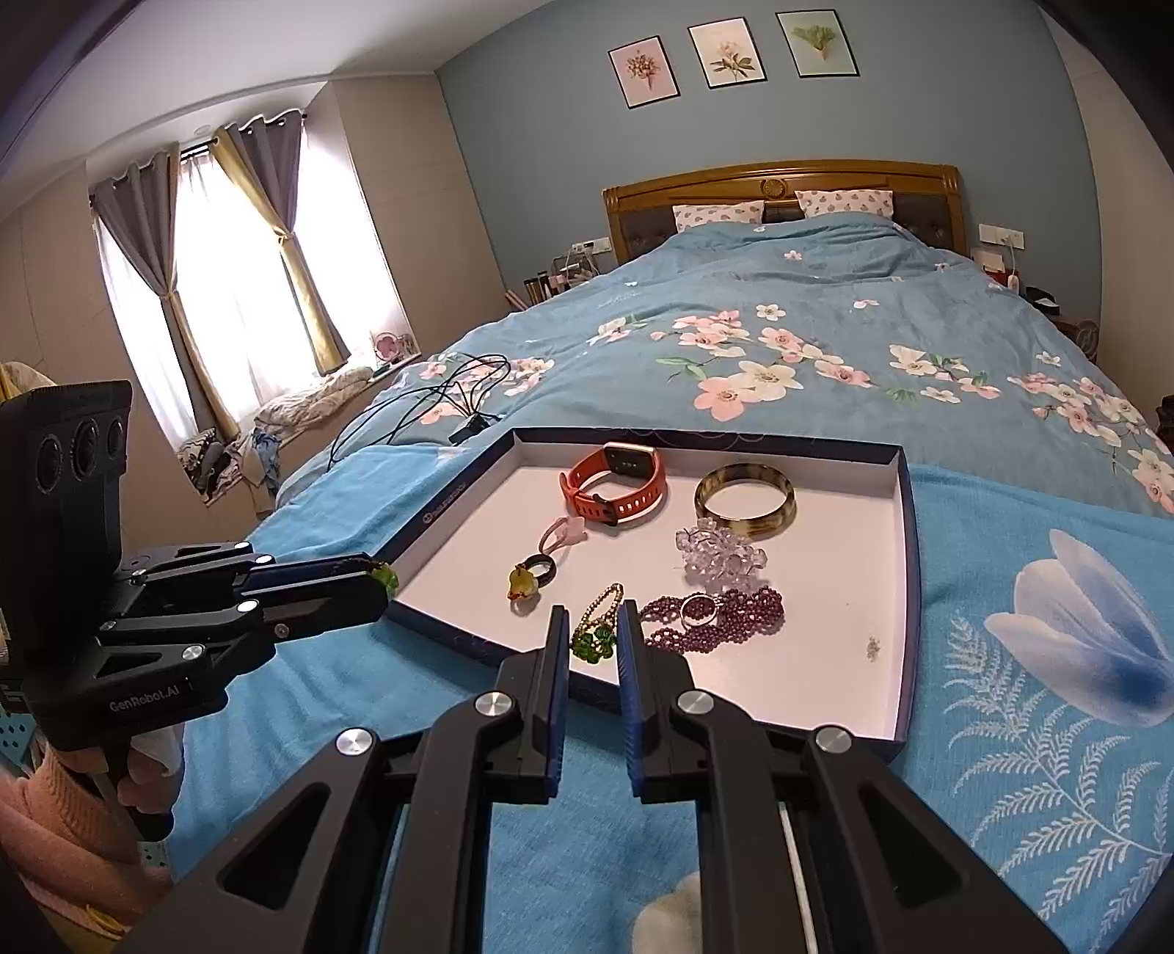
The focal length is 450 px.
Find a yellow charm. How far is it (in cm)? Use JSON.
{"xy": [523, 584], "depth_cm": 24.5}
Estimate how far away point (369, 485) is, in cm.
43.9
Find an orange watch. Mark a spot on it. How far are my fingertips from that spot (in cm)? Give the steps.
Where the fingertips would meet: at (593, 632), depth ≈ 12.9 cm
Orange watch: at (621, 459), depth ≈ 31.3 cm
Ahead = object depth − fingertip depth = 31.3 − 12.9 = 18.4 cm
Right of the fingertips ≈ 2.1 cm
Down from the fingertips ≈ -7.1 cm
Total distance = √(ahead² + right² + down²) = √(18.4² + 2.1² + (-7.1)²) = 19.8 cm
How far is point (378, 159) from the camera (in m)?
1.758
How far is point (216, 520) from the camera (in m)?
1.506
